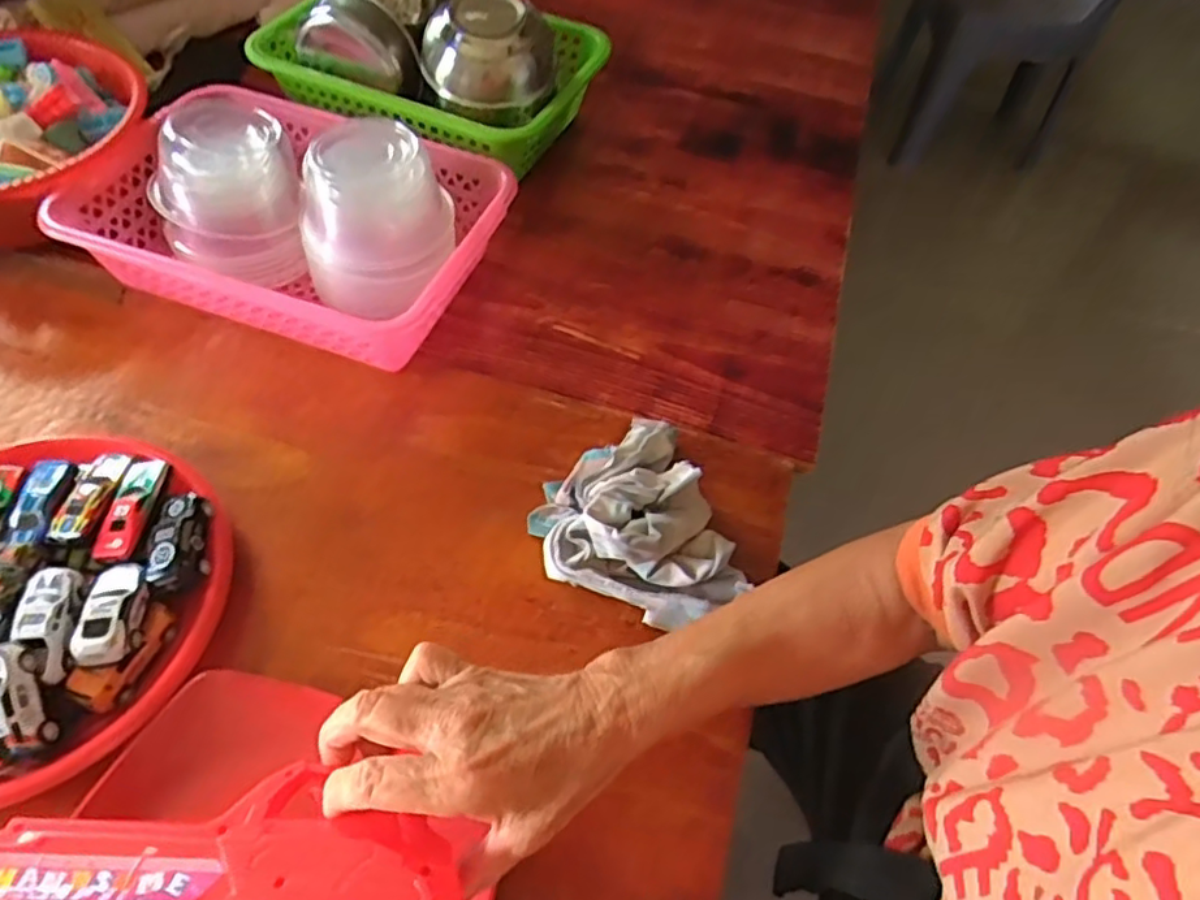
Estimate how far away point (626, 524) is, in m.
0.467
